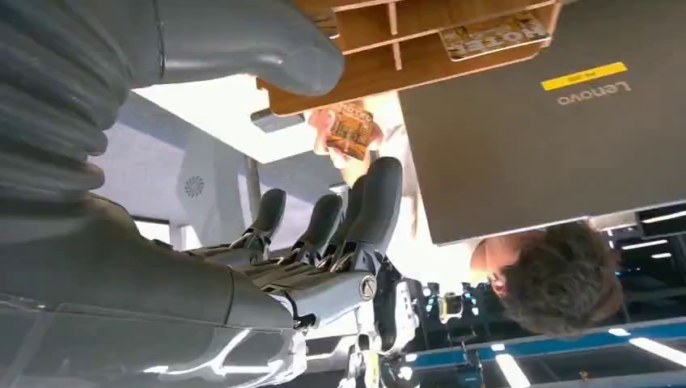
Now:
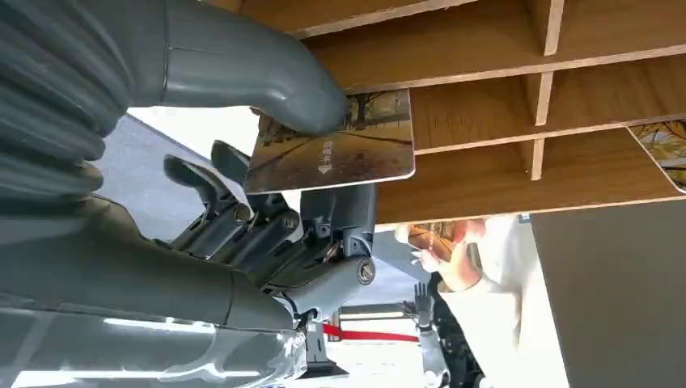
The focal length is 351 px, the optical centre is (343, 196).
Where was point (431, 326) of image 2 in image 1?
hidden
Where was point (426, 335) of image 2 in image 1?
hidden
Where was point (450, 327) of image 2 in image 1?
hidden
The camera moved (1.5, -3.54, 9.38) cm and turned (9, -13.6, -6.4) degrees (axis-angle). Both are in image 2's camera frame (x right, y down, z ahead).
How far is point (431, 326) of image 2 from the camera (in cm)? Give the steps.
Same point in image 1: hidden, so can't triangulate
Depth by eye ≈ 180.7 cm
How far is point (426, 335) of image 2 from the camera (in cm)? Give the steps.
Same point in image 1: hidden, so can't triangulate
Depth by eye ≈ 179.0 cm
